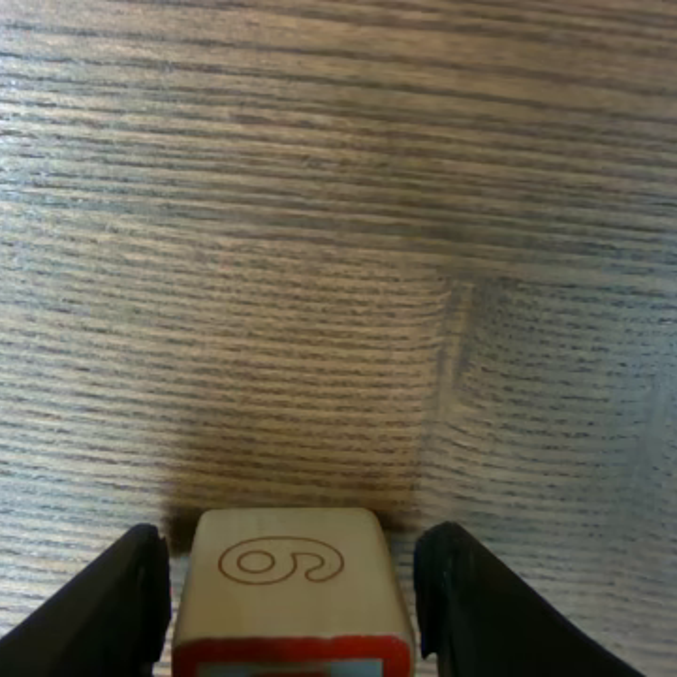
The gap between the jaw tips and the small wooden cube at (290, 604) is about 1.5 centimeters.
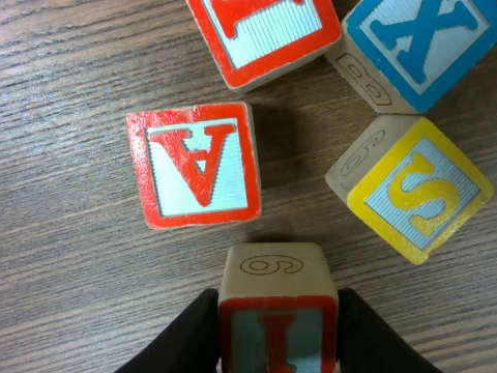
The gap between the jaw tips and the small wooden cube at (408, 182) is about 4.9 centimeters.
